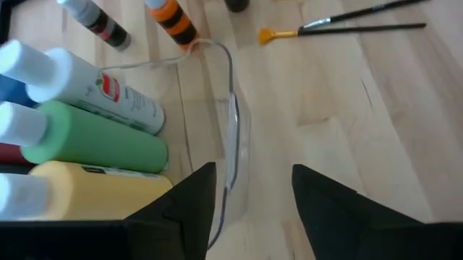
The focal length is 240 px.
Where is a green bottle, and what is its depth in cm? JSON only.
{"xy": [58, 133], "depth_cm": 17.2}
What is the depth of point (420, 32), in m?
0.244
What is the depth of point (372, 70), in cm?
25.0
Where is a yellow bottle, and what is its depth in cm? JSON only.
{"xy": [66, 191], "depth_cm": 16.1}
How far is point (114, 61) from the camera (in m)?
0.369
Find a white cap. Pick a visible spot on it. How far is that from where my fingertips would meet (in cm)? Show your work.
Where the fingertips would meet: at (255, 173), depth ≈ 11.0 cm
White cap: at (23, 120), depth ≈ 16.2 cm
Forward = object depth − fingertip depth = 16.2 − 11.0 = 5.2 cm
Right of the fingertips ≈ -15.7 cm
Down from the fingertips ≈ -2.7 cm
Straight-line distance = √(forward² + right² + down²) = √(5.2² + (-15.7)² + (-2.7)²) = 16.8 cm
